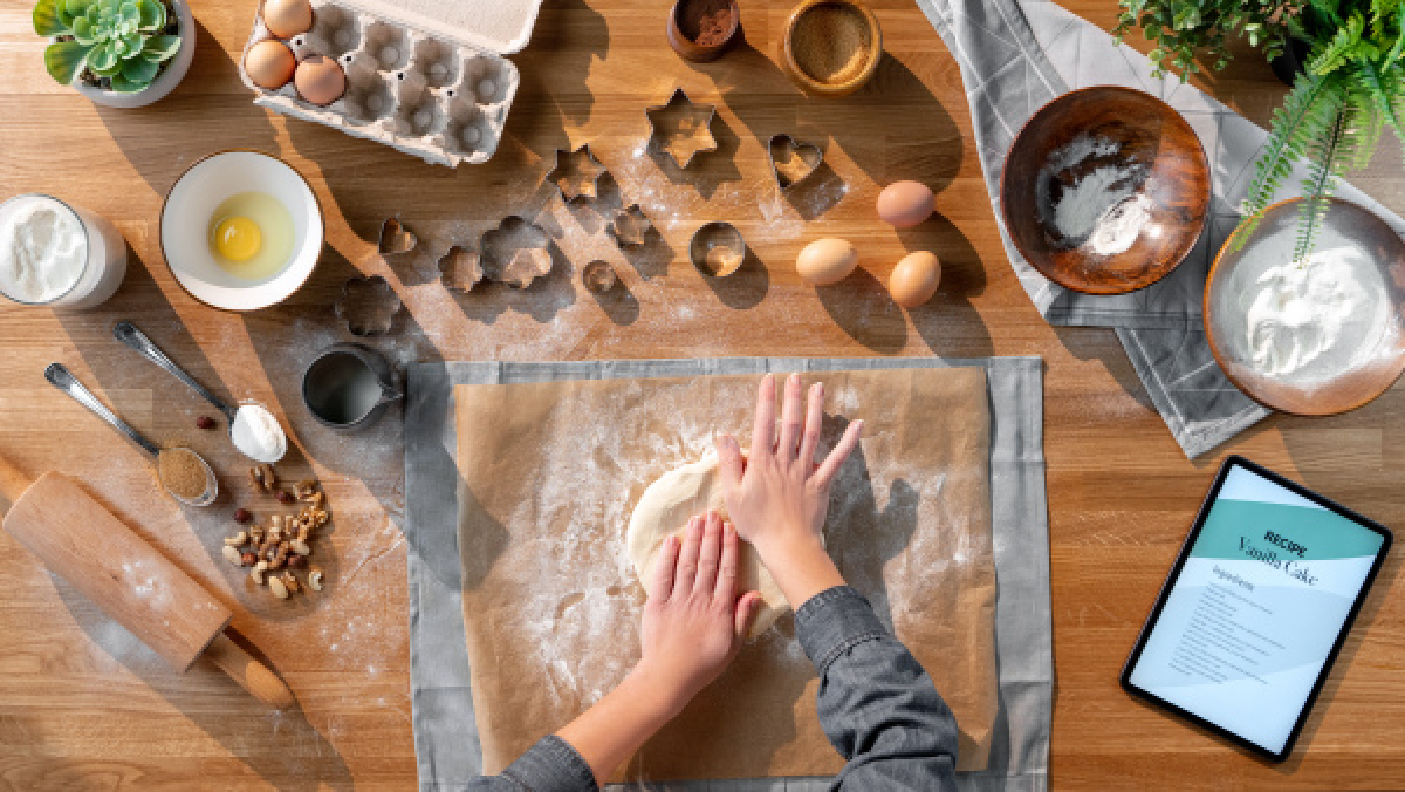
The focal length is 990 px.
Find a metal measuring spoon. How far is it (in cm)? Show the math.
Location: (179, 373)
Endpoints: (115, 324), (277, 460)
Size in the image = sqrt((277 - 115)^2 + (460 - 324)^2) = 212 px
True size: about 19.6 cm
Distance = focal length * true size / size in the image = 990 * 19.6 / 212 = 91.5 cm
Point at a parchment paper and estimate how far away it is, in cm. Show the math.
Location: (595, 594)
Endpoints: (464, 565), (989, 547)
Size in the image = sqrt((989 - 464)^2 + (565 - 547)^2) = 525 px
True size: about 49.7 cm
Distance = focal length * true size / size in the image = 990 * 49.7 / 525 = 93.7 cm
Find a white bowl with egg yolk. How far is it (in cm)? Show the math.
Location: (200, 216)
Endpoints: (162, 254), (317, 202)
Size in the image = sqrt((317 - 162)^2 + (254 - 202)^2) = 163 px
True size: about 14.6 cm
Distance = focal length * true size / size in the image = 990 * 14.6 / 163 = 88.7 cm
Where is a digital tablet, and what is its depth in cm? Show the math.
Location: (1256, 608)
Endpoints: (1200, 722), (1312, 493)
Size in the image = sqrt((1312 - 1200)^2 + (722 - 493)^2) = 255 px
True size: about 24.3 cm
Distance = focal length * true size / size in the image = 990 * 24.3 / 255 = 94.3 cm
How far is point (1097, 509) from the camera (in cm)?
95.4
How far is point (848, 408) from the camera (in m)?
0.946
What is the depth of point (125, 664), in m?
0.938
